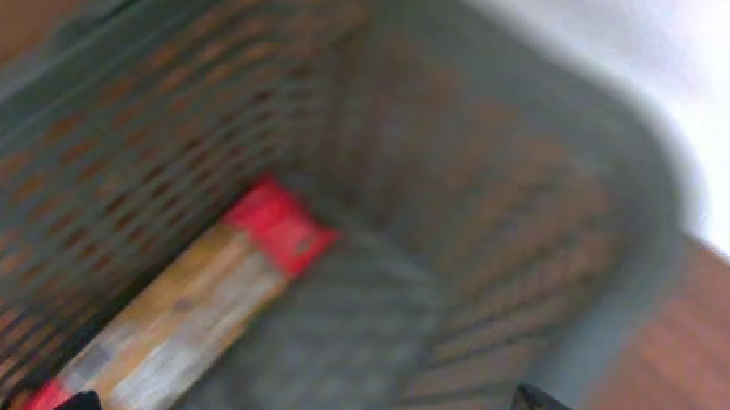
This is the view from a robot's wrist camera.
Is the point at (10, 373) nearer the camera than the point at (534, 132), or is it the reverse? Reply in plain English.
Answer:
Closer: the point at (534, 132)
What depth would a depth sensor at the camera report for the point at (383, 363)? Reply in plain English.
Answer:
Looks like 448 mm.
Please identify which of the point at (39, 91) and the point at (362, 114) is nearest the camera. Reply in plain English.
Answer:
It looks like the point at (39, 91) is nearer.
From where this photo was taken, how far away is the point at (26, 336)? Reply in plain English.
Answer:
Looks like 364 mm.
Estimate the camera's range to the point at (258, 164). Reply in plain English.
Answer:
It's about 479 mm away.
